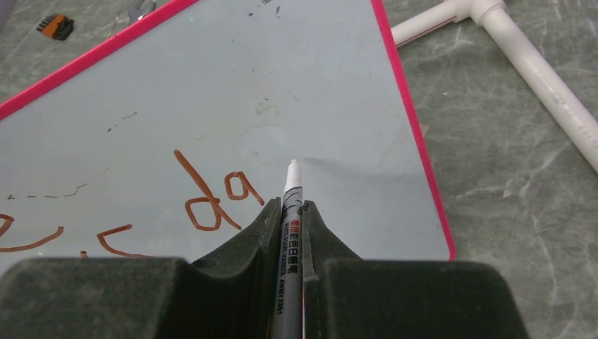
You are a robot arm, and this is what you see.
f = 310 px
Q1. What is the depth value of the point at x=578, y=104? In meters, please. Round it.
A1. approximately 0.31 meters

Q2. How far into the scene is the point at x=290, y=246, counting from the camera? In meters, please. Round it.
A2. approximately 0.11 meters

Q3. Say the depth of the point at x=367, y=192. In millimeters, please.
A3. approximately 231 millimeters

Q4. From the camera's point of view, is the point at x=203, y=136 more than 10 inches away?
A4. no

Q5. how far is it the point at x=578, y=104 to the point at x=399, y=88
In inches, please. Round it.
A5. approximately 10 inches

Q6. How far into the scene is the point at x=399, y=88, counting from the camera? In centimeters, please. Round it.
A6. approximately 19 centimeters

